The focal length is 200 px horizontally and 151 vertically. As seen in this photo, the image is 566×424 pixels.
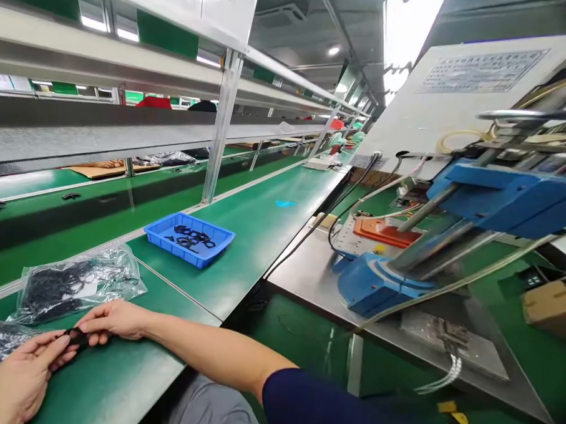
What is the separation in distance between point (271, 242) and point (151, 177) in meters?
0.96

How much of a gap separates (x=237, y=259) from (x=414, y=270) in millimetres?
398

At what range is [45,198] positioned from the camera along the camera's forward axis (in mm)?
516

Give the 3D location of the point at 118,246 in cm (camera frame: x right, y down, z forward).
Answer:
(-44.5, 13.9, 43.5)

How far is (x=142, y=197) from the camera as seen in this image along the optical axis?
111.5cm

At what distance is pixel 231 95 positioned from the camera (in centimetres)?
61.9

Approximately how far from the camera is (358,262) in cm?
69.5

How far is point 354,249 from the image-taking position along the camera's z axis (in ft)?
2.46

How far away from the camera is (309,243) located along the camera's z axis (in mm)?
931

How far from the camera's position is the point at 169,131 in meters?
0.57

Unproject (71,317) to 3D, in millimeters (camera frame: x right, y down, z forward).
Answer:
(-414, 304, 274)

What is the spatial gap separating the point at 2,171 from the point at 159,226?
434 millimetres

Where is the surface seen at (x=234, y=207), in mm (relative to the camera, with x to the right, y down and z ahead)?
(-227, -30, 1000)

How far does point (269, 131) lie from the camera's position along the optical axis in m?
1.35

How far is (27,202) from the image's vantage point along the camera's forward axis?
18.11 inches

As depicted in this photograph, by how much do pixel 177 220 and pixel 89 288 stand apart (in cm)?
38.6

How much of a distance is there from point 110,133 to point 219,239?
539 mm
